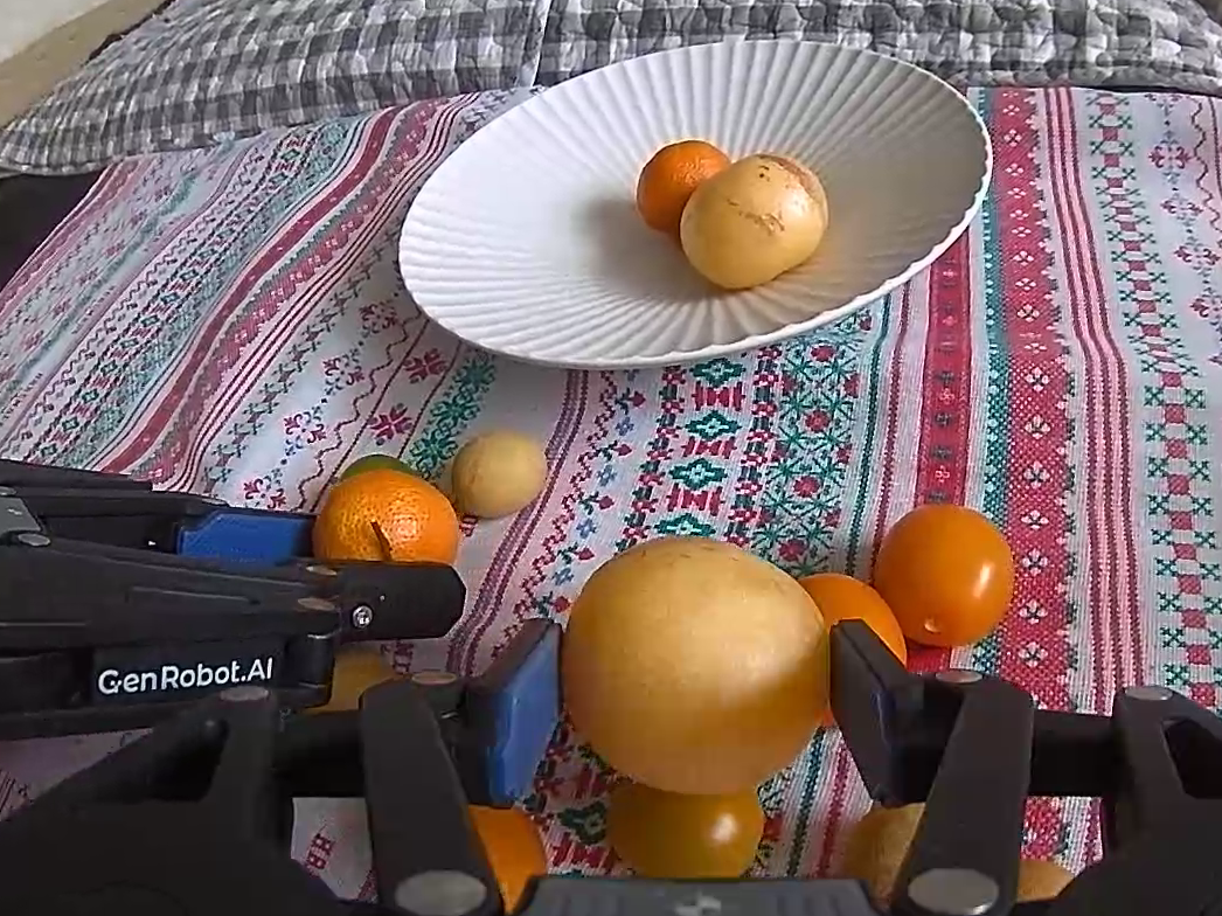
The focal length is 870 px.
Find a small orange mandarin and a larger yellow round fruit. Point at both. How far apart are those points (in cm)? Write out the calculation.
Small orange mandarin: at (679, 168), depth ≈ 30.0 cm
Larger yellow round fruit: at (692, 653), depth ≈ 12.4 cm
Offset across the image ≈ 12.7 cm
Depth offset = 30.0 - 12.4 = 17.6 cm
Straight-line distance = √(offset across the image² + depth offset²) = √(12.7² + 17.6²) = 21.7 cm
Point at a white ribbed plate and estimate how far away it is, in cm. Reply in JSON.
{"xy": [529, 252], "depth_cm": 31.6}
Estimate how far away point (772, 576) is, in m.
0.137
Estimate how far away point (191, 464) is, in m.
0.289
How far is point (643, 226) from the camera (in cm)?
33.1
